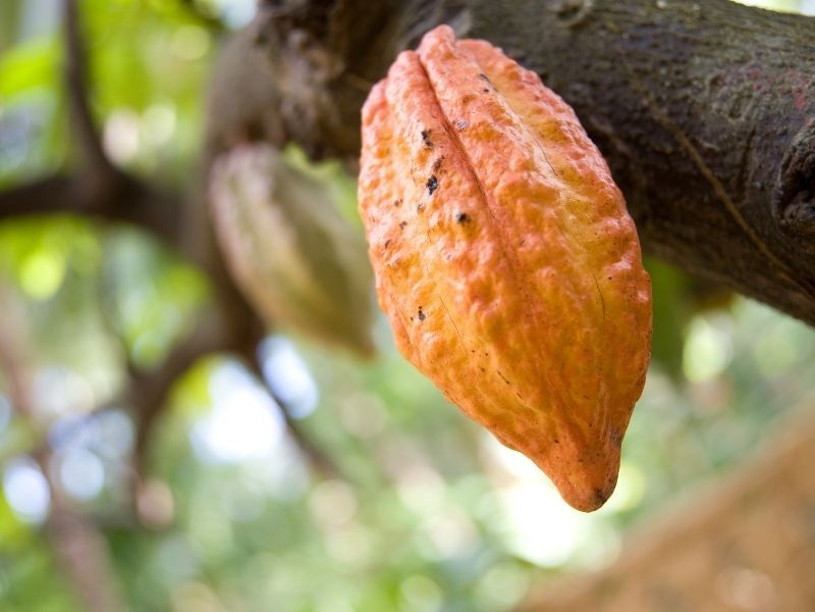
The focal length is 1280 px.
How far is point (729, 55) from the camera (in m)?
0.497
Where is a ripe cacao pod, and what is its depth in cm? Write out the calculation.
Position in the image: (505, 258)
Edge pixels: (424, 38), (603, 499)
Size in pixels = sqrt((603 - 424)^2 + (499 - 38)^2) = 495 px
Actual size: about 17.0 cm
Depth = focal length * actual size / size in pixels = 1280 * 17.0 / 495 = 44.0 cm
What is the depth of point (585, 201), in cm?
44.5
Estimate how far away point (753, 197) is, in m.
0.483
